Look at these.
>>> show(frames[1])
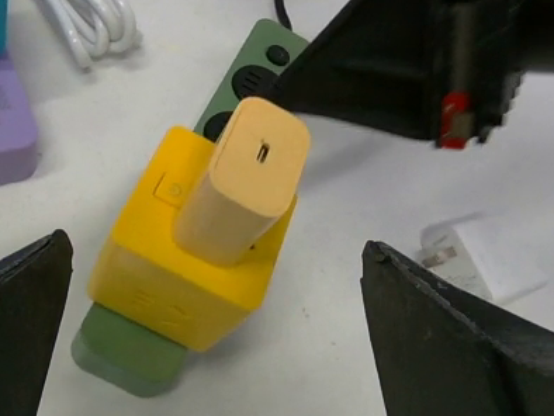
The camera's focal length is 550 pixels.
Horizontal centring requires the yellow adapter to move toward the right.
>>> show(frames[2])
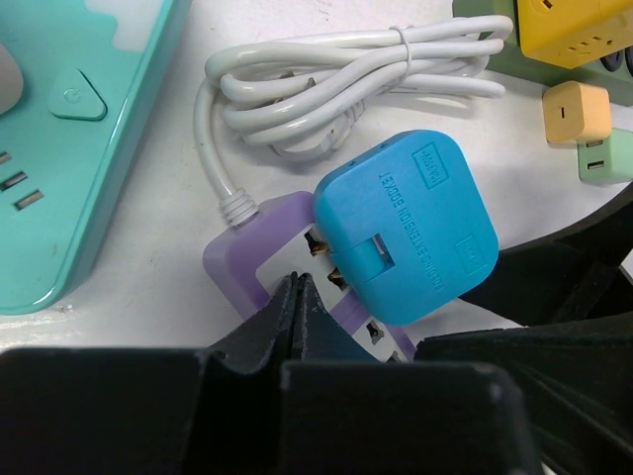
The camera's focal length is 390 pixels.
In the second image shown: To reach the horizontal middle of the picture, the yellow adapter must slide left.
